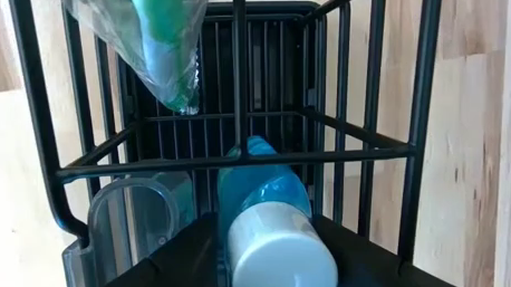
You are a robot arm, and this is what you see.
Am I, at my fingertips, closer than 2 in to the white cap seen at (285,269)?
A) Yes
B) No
A
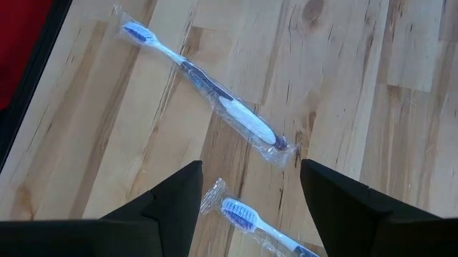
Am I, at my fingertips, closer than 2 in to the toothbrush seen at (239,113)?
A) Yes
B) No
B
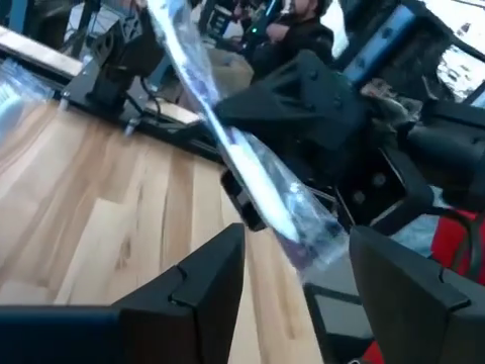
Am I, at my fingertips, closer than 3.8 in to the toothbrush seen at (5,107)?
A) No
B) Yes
A
